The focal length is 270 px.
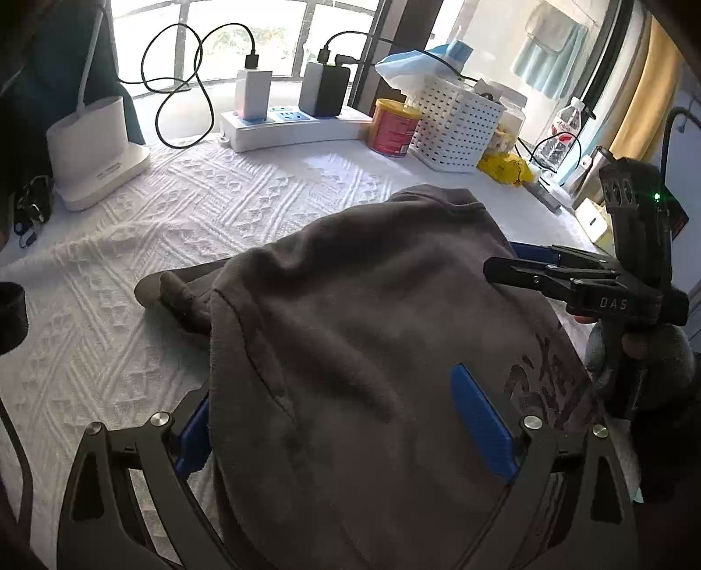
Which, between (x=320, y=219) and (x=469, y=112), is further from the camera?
(x=469, y=112)

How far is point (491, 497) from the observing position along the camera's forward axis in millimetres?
84

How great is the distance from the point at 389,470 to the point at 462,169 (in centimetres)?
35.3

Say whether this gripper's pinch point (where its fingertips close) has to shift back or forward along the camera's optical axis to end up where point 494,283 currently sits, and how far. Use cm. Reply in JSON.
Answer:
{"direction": "forward", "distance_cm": 3.9}

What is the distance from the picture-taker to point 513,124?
287mm

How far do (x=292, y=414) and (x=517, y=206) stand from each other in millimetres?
373

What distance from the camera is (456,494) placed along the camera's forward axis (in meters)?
0.085

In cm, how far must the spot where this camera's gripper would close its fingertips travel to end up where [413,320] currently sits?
4.0

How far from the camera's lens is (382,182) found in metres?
0.248

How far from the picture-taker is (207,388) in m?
0.086

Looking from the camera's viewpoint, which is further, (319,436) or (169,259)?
(169,259)

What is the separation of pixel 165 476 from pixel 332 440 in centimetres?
6.7

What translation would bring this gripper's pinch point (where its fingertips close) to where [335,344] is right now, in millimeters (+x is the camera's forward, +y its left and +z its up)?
(-14, 5, 11)

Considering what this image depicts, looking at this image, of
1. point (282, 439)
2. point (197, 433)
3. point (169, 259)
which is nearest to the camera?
point (197, 433)

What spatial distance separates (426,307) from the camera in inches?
5.72

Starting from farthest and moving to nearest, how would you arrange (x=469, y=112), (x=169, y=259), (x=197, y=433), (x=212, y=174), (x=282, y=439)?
(x=469, y=112) → (x=212, y=174) → (x=169, y=259) → (x=282, y=439) → (x=197, y=433)

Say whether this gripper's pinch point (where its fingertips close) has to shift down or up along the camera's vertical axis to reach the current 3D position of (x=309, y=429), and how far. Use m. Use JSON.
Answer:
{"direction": "down", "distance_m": 0.020}

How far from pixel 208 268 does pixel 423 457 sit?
141 millimetres

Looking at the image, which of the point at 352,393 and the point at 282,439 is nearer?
the point at 282,439

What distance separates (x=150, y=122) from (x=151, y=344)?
0.338 metres

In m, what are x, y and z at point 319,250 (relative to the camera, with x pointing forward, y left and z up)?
(0.136, 0.015, 0.021)

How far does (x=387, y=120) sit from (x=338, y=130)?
59 mm

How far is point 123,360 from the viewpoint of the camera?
9.6cm

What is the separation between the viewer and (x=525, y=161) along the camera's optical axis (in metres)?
0.350

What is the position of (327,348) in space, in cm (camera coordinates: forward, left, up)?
(11.4, 0.9, -2.5)

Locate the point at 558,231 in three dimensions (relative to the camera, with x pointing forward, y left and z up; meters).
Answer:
(0.311, -0.321, 0.090)

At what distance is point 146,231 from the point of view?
0.140 metres
